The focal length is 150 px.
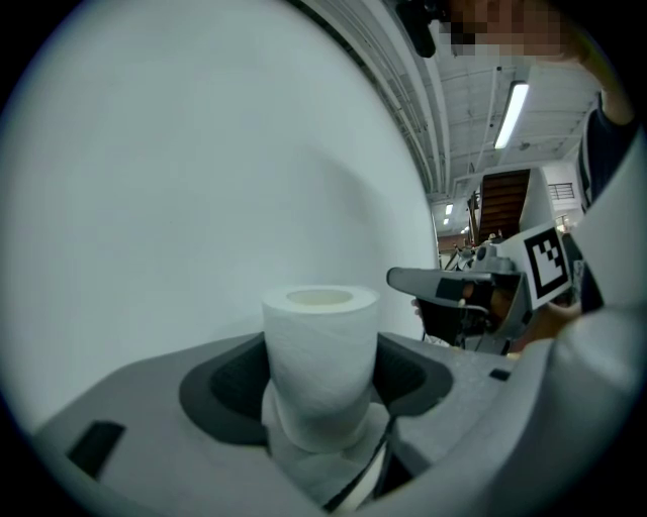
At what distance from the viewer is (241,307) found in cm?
9.8

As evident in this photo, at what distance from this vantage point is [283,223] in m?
0.132

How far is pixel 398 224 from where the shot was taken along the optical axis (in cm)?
44.4

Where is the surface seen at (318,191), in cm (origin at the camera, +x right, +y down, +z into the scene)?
(-0.6, -8.0, 17.1)

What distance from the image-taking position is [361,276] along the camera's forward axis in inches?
9.12

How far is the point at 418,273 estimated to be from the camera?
0.140 metres

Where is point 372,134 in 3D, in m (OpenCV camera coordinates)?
(0.152, -0.391, 0.388)

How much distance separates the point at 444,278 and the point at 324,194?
0.160 meters

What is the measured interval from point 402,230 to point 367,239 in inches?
11.79

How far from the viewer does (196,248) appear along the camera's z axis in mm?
79

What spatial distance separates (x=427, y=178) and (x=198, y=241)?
3.308 meters

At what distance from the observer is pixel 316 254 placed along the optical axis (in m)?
0.162

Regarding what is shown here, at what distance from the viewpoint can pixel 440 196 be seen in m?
2.646

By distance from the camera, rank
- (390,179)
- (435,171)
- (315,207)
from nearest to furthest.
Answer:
1. (315,207)
2. (390,179)
3. (435,171)

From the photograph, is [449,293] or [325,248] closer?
[449,293]

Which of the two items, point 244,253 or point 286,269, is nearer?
point 244,253

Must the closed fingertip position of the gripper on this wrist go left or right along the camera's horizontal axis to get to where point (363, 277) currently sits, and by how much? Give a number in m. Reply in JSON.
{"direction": "right", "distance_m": 0.055}

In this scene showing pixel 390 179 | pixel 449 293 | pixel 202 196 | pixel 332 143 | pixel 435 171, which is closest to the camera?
pixel 202 196

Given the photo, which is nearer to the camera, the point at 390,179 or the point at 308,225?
the point at 308,225

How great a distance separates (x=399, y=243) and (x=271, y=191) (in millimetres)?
407

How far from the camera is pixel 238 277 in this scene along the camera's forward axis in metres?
0.099

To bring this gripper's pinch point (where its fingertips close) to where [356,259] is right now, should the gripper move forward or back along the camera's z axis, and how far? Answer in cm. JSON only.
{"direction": "forward", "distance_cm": 11.4}

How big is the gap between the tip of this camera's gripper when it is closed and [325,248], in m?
0.090

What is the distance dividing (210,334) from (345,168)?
268 millimetres

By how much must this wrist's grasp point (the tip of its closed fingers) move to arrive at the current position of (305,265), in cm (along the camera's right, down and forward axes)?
(-2.6, -4.7, 3.9)

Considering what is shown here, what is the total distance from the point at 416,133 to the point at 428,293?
2203 millimetres

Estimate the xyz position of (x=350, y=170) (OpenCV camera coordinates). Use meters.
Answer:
(0.045, -0.152, 0.237)
